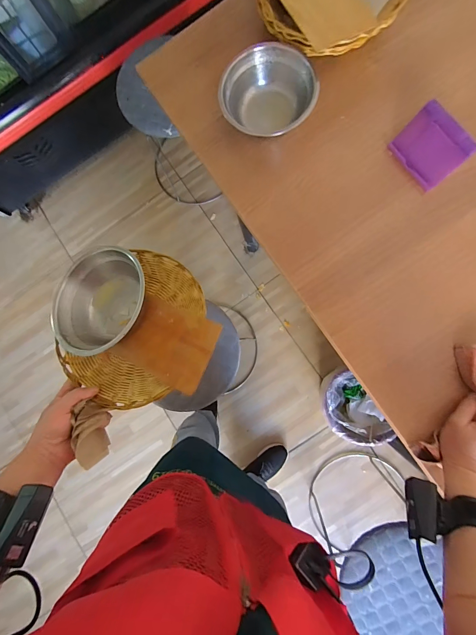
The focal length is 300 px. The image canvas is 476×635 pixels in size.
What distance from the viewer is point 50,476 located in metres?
0.375

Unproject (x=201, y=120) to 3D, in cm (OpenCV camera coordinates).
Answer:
(-6.5, -34.4, 52.7)

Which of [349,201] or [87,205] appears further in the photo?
[87,205]

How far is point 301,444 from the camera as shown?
3.793 feet

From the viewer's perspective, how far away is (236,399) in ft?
3.920

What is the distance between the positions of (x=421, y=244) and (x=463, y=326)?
14.1 cm

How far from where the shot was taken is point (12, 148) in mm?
1091

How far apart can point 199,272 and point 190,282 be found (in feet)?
2.749

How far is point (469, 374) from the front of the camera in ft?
1.419

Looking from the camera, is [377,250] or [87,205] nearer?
[377,250]

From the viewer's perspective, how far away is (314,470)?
3.722 ft

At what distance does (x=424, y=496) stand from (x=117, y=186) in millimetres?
1430

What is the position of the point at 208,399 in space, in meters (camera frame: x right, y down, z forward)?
(-0.078, 0.219, 0.809)

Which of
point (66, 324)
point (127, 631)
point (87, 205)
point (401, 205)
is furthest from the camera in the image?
point (87, 205)

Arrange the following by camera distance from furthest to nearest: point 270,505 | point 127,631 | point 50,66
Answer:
point 50,66, point 270,505, point 127,631

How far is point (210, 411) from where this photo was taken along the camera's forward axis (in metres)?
1.060

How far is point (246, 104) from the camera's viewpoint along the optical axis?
1.651 ft

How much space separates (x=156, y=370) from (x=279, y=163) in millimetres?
394

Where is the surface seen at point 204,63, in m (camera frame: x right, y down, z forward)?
(-0.057, -0.437, 0.519)

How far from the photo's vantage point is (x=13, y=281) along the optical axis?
133.6cm

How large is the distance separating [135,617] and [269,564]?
18.3cm

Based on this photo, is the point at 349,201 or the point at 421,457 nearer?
the point at 421,457

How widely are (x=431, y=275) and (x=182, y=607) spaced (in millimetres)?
507
